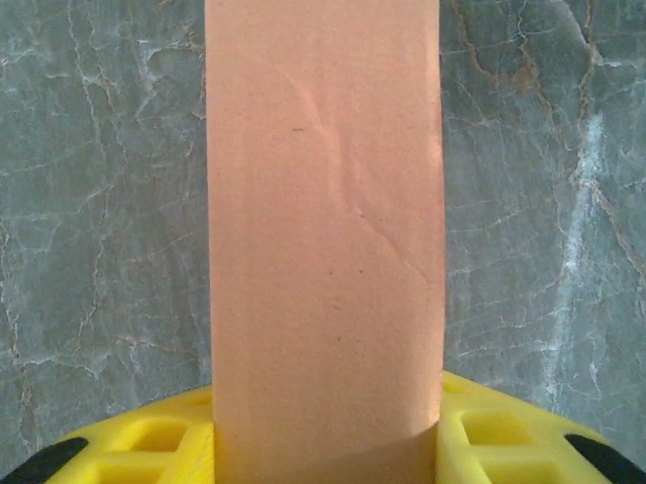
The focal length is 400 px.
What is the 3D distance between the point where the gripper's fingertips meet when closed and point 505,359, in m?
0.104

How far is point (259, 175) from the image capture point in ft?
0.222

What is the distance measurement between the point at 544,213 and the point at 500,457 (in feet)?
0.424

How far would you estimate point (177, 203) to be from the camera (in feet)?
0.592

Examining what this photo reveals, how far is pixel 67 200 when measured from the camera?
187 millimetres

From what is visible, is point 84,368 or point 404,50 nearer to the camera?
point 404,50

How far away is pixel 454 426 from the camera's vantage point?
66mm

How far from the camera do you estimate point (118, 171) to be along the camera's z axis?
0.603ft

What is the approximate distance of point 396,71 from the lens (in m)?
0.066

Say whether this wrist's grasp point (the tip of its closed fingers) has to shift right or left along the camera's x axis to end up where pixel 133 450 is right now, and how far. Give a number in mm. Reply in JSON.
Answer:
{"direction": "left", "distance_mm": 33}

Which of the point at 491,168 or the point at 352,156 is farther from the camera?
the point at 491,168

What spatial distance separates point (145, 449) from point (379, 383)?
0.044m

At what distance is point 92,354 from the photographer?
0.613ft

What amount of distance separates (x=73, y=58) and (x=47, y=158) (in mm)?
49

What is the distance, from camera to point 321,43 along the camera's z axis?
0.066m

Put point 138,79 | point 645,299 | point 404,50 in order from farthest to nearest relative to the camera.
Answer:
point 138,79, point 645,299, point 404,50

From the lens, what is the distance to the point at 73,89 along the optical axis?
0.186 metres

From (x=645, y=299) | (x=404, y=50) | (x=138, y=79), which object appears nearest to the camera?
(x=404, y=50)

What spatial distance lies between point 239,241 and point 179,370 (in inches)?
5.41

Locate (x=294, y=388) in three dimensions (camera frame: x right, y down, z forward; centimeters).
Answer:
(-0.4, 2.5, 6.9)

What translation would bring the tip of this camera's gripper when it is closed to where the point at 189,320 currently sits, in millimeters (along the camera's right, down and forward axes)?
(-60, 1, 87)

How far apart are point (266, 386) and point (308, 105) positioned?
49 millimetres

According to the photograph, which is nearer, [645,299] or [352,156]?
[352,156]

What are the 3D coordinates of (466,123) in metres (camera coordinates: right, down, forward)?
(0.062, -0.050, 0.164)

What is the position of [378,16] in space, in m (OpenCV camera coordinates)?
(0.010, -0.038, 0.066)

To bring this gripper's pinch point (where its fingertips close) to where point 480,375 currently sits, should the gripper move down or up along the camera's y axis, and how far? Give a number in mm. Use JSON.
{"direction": "down", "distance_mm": 21}
